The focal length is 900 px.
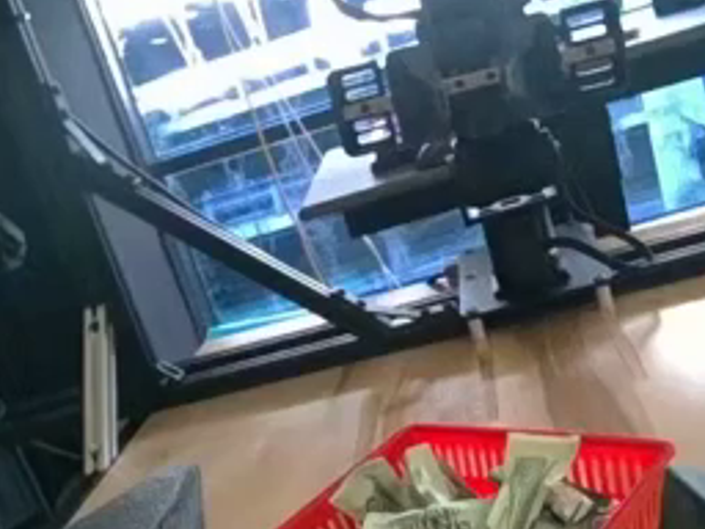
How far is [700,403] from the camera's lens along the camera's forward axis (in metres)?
0.523

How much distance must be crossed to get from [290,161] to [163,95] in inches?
24.17

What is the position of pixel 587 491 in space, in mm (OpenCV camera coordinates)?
(106, 102, 392)

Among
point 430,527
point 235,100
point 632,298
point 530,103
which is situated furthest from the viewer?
point 235,100

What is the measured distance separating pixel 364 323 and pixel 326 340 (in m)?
0.042

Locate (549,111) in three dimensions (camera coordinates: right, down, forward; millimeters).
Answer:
(122, -93, 558)

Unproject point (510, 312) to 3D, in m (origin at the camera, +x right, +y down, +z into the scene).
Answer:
(0.133, 0.041, 0.747)

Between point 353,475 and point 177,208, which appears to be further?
point 177,208

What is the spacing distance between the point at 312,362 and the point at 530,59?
356 millimetres

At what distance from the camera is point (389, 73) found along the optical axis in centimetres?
56.5

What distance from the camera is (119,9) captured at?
12.758 feet

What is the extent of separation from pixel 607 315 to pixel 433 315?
14.7 cm

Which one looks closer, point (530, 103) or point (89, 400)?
point (530, 103)

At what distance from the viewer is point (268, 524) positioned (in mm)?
536

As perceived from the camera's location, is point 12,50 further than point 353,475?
Yes

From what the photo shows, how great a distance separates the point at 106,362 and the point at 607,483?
0.499m

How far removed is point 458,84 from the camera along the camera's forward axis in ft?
1.882

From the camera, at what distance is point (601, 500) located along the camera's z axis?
388mm

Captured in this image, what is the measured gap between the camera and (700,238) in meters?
0.785

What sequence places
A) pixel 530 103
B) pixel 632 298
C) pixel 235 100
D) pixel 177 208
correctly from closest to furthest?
pixel 530 103 < pixel 632 298 < pixel 177 208 < pixel 235 100

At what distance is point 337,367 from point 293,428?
0.119 m

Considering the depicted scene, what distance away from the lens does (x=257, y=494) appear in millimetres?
585

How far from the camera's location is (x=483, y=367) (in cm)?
68.6
